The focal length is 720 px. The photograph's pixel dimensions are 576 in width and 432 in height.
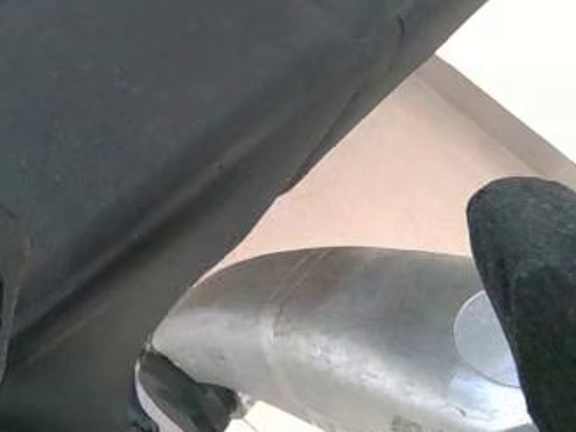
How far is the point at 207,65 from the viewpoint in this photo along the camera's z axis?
247 millimetres

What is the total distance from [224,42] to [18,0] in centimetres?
7.4

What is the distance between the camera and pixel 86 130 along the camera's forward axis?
0.723ft

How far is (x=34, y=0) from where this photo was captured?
0.23 m

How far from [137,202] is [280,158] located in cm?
6.0

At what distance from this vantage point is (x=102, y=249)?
20.6cm

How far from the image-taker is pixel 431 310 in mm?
347

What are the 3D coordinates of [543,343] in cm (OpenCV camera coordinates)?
(2.9, 1.4, 8.6)

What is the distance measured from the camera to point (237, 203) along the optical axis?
24.2cm

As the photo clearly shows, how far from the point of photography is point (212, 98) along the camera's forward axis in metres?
0.24

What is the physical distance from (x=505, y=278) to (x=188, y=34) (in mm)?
182

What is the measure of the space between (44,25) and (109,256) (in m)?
0.09

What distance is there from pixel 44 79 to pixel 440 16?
6.60 inches

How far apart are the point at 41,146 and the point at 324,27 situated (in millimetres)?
116

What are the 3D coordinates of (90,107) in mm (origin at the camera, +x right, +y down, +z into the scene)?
(-64, -35, 224)

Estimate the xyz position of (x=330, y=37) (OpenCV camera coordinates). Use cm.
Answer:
(1.6, -6.7, 26.6)

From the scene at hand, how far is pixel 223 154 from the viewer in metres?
0.23

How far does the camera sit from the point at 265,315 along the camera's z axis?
0.41 metres
